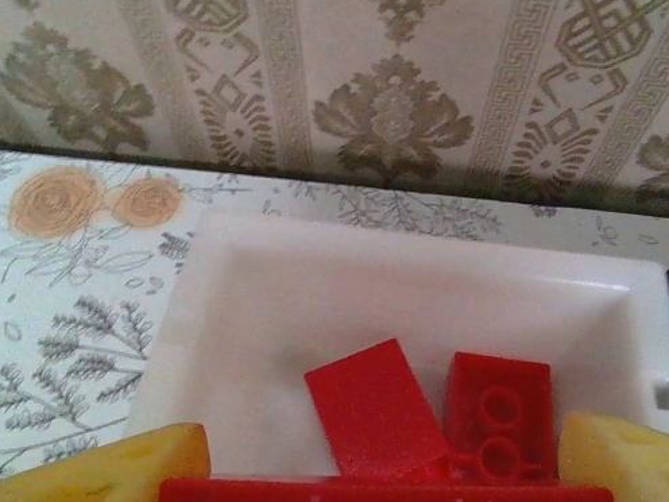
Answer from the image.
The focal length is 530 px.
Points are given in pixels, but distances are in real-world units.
The segment joining the spot at pixel (31, 235) and the spot at pixel (26, 420) has a length of 8.1 cm.
The spot at pixel (38, 377) sits deeper in the scene than the spot at pixel (486, 347), by 4.0 cm.
Measured from the camera, the spot at pixel (26, 420) sits behind the spot at pixel (641, 382) by 7.9 cm.
The distance separating the spot at pixel (428, 12) and the spot at pixel (641, 382) is roughly 13.5 cm.
